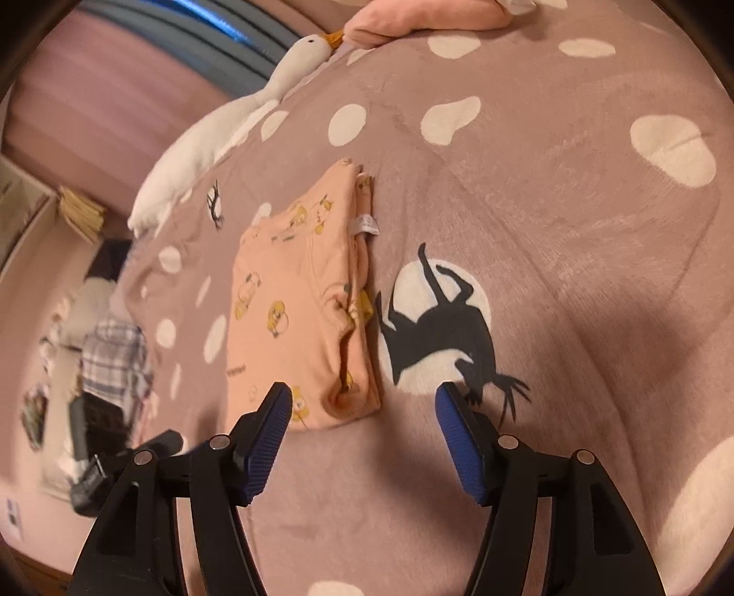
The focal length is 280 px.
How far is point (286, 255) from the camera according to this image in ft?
0.739

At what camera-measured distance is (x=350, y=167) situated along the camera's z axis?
0.710 ft

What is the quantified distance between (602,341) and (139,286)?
2.883 feet

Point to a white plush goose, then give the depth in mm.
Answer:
(220, 124), 529 mm

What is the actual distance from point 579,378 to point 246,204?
500 mm

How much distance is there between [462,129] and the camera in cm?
17.6

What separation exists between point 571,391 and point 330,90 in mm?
455

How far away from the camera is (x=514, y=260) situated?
0.393 ft

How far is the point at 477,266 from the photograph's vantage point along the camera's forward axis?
0.132 m

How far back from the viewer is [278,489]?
162 millimetres

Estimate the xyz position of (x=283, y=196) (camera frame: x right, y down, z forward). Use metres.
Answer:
(-0.117, -0.167, 0.365)

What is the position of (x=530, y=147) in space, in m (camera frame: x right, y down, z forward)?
(0.101, -0.104, 0.131)

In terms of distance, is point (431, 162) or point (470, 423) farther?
point (431, 162)

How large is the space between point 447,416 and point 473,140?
0.181 metres

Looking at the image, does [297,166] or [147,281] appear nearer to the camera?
[297,166]

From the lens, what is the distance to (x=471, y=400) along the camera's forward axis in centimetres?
11.0

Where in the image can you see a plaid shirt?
[115, 362]

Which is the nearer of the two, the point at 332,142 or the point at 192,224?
the point at 332,142

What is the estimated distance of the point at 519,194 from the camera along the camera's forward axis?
0.128 metres
